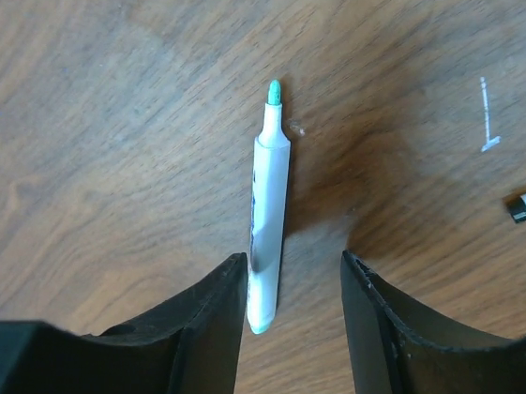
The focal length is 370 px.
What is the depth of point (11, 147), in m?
0.156
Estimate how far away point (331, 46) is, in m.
0.115
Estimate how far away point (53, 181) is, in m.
0.161
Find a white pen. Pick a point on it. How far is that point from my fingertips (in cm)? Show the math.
Where the fingertips would meet: pixel (292, 261), depth ≈ 14.9 cm
White pen: pixel (273, 145), depth ≈ 12.7 cm
Forward = object depth - fingertip depth = 12.7 - 14.9 = -2.2 cm
Right of the fingertips ≈ -0.7 cm
Down from the fingertips ≈ -4.2 cm
Total distance = sqrt(forward^2 + right^2 + down^2) = sqrt((-2.2)^2 + (-0.7)^2 + (-4.2)^2) = 4.8 cm
